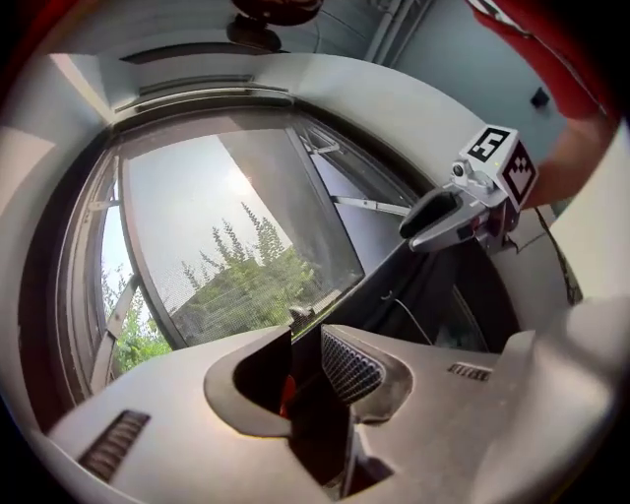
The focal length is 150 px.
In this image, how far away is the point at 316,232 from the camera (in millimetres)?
582

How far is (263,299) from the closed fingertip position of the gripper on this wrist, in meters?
0.38

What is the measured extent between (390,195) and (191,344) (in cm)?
72.3

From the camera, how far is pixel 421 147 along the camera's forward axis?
0.31 m

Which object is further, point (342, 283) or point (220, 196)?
point (342, 283)

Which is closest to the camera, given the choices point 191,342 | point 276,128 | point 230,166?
point 191,342

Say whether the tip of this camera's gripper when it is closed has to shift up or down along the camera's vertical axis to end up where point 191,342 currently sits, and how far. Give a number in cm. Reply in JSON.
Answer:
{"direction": "down", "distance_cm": 19.7}

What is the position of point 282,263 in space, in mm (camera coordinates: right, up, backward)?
(-107, -38, -492)

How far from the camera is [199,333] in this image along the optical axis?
1.064 feet

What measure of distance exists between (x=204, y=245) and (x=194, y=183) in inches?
8.06

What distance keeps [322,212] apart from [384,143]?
1.125ft

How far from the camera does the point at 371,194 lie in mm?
467

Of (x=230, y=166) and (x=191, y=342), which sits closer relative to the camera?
(x=191, y=342)

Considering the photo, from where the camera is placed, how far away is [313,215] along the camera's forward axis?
0.59 metres

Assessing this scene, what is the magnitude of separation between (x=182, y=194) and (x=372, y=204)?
0.60m

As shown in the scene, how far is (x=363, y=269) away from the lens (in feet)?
1.99

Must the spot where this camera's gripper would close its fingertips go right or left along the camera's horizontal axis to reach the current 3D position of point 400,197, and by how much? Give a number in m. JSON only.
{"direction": "right", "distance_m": 0.237}

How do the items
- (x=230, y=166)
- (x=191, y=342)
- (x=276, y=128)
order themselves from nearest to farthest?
1. (x=191, y=342)
2. (x=230, y=166)
3. (x=276, y=128)

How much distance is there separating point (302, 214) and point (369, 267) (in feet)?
1.14

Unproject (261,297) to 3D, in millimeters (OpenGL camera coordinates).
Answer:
(-163, -143, -439)

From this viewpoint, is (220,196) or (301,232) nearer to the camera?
(220,196)

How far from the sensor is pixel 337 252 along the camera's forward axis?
622mm

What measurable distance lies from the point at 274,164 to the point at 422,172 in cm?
51.2

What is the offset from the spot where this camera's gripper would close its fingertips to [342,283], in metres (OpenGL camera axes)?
(0.108, -0.079, -0.488)

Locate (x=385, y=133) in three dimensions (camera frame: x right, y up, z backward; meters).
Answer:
(0.221, 0.367, -0.362)

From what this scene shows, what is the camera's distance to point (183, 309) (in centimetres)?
31.3

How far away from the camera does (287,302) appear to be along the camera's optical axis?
1.578 feet
